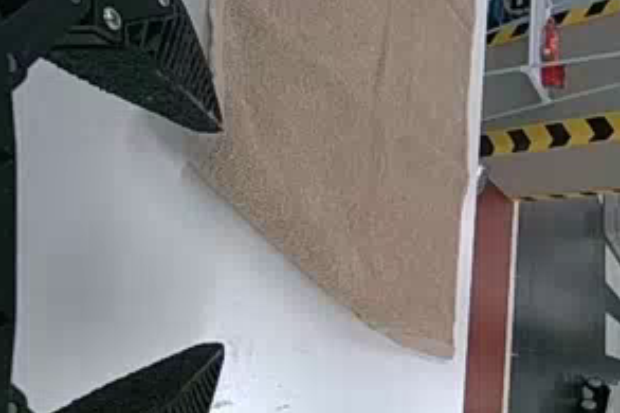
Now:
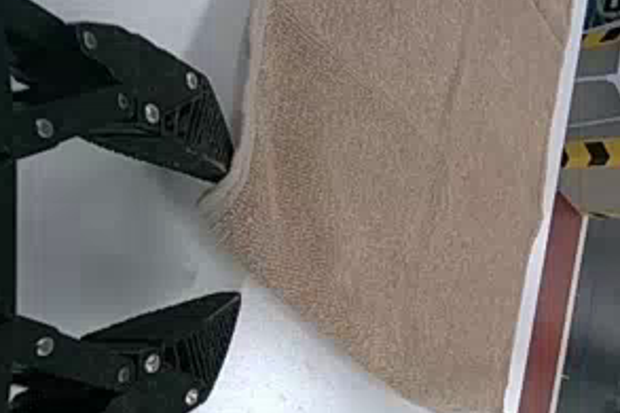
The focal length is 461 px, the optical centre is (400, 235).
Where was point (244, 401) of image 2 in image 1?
[238, 320]
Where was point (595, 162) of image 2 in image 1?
[519, 147]
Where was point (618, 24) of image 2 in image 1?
[525, 19]
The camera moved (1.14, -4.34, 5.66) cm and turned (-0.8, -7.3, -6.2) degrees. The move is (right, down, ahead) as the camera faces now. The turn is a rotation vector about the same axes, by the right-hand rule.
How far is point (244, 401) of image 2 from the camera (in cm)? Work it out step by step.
Same point in image 1: (238, 320)
Lens distortion: small
Without the rotation = (238, 320) rotated by (0.8, 7.3, 6.2) degrees = (294, 296)
Disparity in y = 296 − 401 = -105 px
Pixels from centre = 296 − 235 = 61 px
Depth = (focal length × move down − pixels from centre × move ahead) / disparity = (461 × (-4.34) − 61 × 5.66) / (-105) = (-2000.74 − 345.26) / (-105) = -2346 / (-105) = 22.3 cm
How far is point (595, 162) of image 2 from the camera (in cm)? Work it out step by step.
Same point in image 1: (519, 147)
Lens distortion: small
Without the rotation = (519, 147) rotated by (0.8, 7.3, 6.2) degrees = (594, 154)
Disparity in y = 154 − 162 = -8 px, too small to triangulate
Depth ≈ 213.7 cm
